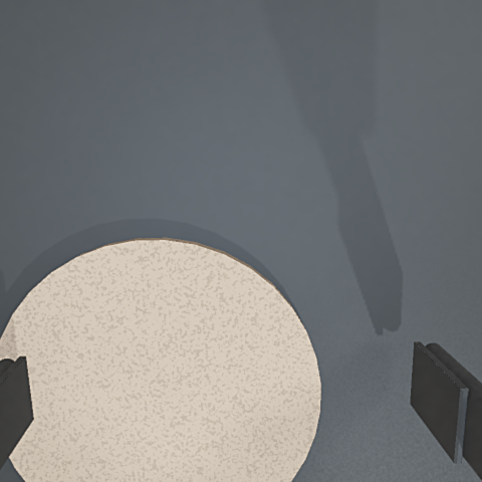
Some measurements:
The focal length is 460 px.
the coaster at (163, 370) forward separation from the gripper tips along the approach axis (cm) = 0.9
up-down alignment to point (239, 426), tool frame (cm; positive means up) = -1.9
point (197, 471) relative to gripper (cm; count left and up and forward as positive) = (0.8, -3.4, 0.8)
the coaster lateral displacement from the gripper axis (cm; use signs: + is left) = 1.7
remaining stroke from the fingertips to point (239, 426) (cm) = 0.8
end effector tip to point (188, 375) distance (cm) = 1.4
